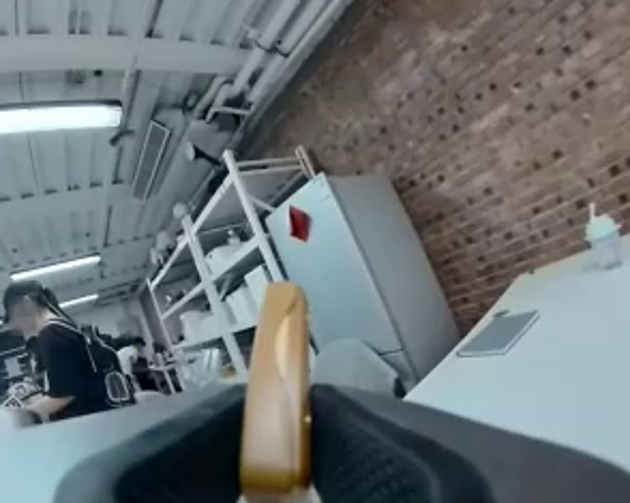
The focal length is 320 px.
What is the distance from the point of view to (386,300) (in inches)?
55.67

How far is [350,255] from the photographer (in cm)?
143.8

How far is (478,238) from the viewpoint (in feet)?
5.277

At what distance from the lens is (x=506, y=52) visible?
1256mm

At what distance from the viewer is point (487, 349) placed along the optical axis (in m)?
0.779

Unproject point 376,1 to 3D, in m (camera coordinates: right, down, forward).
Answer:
(0.394, -1.484, 1.616)

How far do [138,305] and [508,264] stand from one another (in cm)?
537.8

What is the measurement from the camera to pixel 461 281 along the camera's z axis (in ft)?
5.678

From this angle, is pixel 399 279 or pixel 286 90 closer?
pixel 399 279

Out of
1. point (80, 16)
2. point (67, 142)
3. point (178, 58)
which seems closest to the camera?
point (80, 16)

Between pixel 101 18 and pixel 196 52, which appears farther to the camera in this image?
pixel 196 52

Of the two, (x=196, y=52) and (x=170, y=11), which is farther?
(x=196, y=52)

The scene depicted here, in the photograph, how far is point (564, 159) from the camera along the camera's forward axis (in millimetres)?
1228

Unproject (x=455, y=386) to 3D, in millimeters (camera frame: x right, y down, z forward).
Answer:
(322, 310, 699)

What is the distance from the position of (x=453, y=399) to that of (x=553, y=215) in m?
1.149

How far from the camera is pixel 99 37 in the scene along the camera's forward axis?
147.9 cm

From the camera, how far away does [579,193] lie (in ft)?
3.993

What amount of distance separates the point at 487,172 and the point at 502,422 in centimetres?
132.7

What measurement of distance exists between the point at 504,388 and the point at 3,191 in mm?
3844

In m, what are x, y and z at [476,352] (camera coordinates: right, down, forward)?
(0.422, 0.265, 0.799)

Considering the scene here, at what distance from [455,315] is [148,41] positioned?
2.550 meters

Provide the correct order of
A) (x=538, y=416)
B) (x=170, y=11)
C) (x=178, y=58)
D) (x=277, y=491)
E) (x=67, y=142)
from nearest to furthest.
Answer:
(x=277, y=491) → (x=538, y=416) → (x=170, y=11) → (x=178, y=58) → (x=67, y=142)

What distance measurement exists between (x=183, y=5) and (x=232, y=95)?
705 mm
